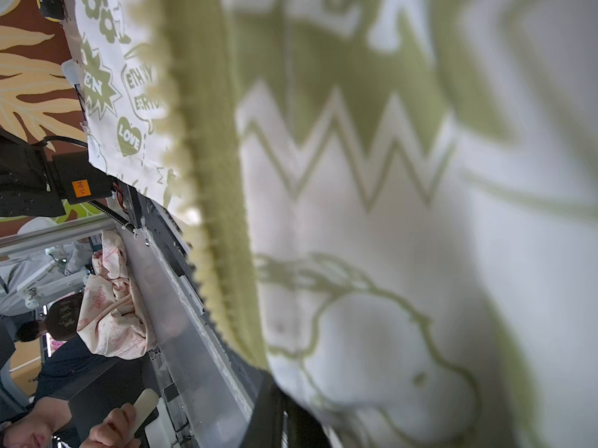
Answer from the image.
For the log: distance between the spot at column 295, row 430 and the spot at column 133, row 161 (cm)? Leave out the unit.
18.3

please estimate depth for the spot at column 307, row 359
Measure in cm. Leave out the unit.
6.8

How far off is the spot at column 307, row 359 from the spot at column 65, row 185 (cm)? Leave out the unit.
38.2

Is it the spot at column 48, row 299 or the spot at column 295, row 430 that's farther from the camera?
spot at column 48, row 299

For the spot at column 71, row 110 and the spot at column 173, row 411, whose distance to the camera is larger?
spot at column 173, row 411

